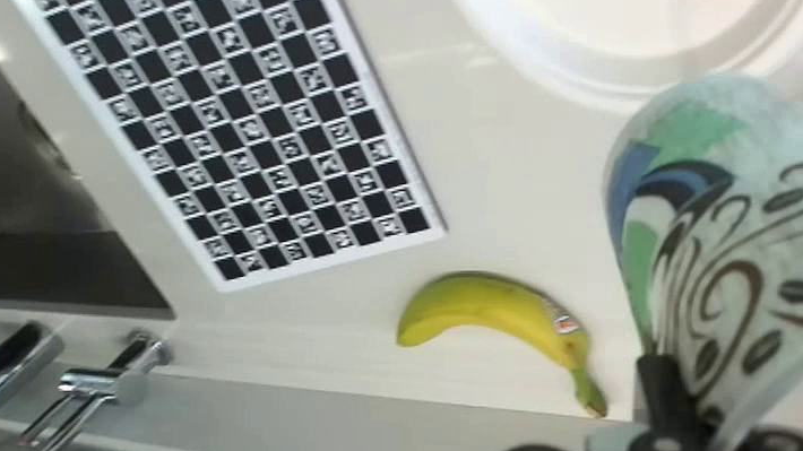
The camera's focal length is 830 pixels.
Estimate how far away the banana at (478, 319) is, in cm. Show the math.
True span ≈ 15.0 cm
Opposite edges: (412, 296), (589, 360)
Span in the image = √((589 - 412)² + (360 - 296)²) = 188 px
Depth = focal length · true span / span in the image = 830 · 15.0 / 188 = 66.2 cm
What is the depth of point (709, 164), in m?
0.171
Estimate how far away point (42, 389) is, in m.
1.047
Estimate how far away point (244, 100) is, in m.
0.556
